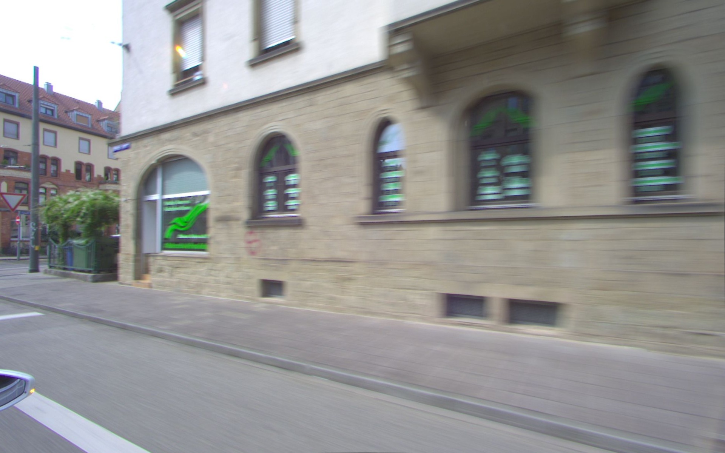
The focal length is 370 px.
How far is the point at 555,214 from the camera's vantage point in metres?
5.31

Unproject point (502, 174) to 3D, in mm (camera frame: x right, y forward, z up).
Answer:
(3740, 9929, 1526)

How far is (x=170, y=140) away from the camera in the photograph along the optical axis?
10.5 metres

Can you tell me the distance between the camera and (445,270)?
6.15m

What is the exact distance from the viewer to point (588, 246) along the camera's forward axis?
514 cm

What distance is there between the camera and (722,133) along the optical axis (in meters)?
4.43

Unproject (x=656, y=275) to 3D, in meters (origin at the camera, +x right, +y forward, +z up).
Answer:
(3.74, 4.72, -0.51)

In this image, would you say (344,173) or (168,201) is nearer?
(344,173)

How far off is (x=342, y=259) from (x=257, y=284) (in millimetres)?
2431

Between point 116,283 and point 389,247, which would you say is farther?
point 116,283

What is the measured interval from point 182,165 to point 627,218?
34.7 feet

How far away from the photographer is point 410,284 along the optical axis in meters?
6.52

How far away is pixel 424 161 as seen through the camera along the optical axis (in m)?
6.43

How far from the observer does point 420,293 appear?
21.0ft

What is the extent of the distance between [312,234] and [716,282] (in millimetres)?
6264

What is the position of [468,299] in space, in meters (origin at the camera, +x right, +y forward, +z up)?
(1.74, 6.14, -1.05)

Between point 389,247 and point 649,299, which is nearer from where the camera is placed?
point 649,299

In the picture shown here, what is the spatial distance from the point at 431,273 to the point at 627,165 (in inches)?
123

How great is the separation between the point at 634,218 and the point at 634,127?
4.08 ft

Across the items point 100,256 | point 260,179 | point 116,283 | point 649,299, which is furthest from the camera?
point 100,256

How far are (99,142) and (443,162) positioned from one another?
54566 mm

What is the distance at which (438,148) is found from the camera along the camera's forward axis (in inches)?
249

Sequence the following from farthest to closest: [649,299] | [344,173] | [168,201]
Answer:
1. [168,201]
2. [344,173]
3. [649,299]
